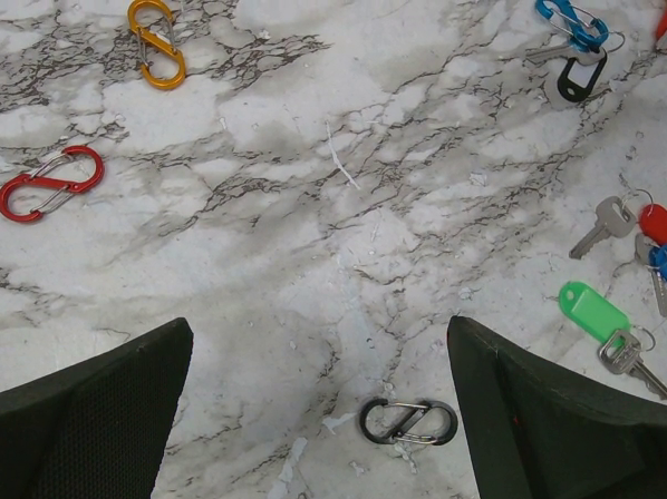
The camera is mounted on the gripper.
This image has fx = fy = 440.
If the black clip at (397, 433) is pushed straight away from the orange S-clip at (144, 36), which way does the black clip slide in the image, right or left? Right.
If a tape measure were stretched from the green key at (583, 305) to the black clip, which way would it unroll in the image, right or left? Left.
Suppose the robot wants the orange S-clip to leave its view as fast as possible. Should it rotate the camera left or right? Right.
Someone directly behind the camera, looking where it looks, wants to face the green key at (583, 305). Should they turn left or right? Right.
